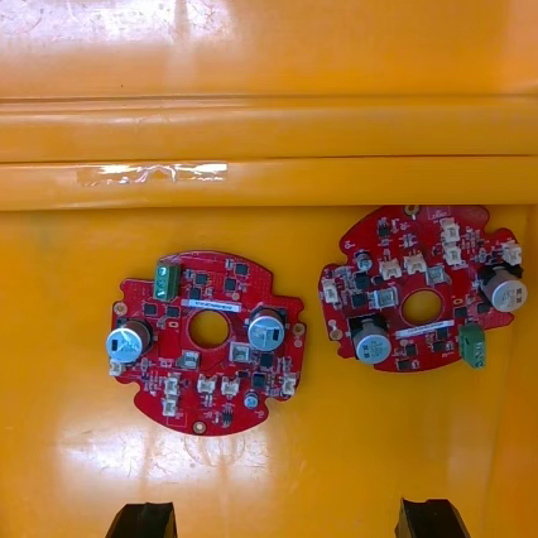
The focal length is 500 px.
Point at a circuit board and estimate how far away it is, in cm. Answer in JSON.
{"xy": [173, 380], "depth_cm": 23.6}
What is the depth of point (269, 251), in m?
0.229
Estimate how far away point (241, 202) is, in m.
0.159
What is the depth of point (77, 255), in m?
0.229
